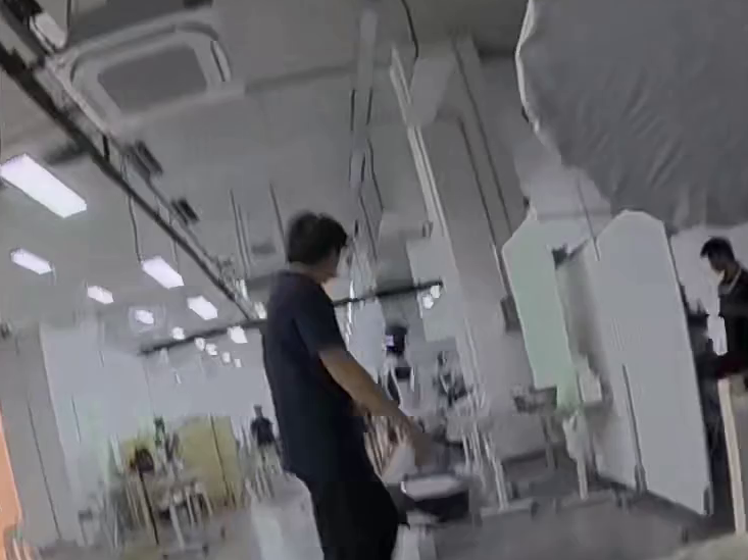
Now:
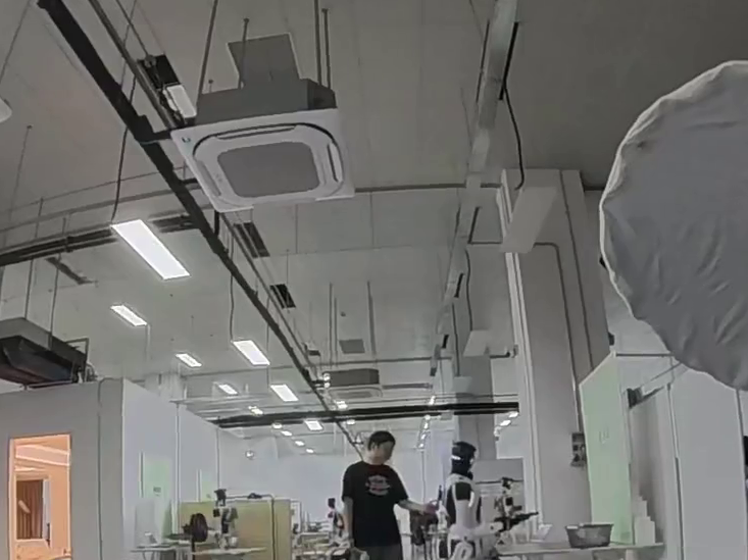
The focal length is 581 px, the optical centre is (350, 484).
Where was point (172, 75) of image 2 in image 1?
[37, 6]
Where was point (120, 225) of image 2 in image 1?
[7, 169]
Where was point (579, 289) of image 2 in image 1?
[487, 157]
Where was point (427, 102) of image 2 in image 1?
out of view
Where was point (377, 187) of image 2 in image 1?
[266, 82]
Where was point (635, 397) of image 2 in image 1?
[561, 256]
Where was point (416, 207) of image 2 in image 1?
[309, 98]
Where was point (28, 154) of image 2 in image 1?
out of view
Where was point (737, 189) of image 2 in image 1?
[658, 28]
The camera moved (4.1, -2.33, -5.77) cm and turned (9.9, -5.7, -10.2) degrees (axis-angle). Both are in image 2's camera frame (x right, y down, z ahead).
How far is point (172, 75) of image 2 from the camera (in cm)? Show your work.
In image 1: (37, 6)
Lens distortion: too large to triangulate
Estimated depth ≈ 453.7 cm
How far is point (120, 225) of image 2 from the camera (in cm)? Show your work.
In image 1: (7, 169)
Lens distortion: too large to triangulate
Estimated depth ≈ 420.4 cm
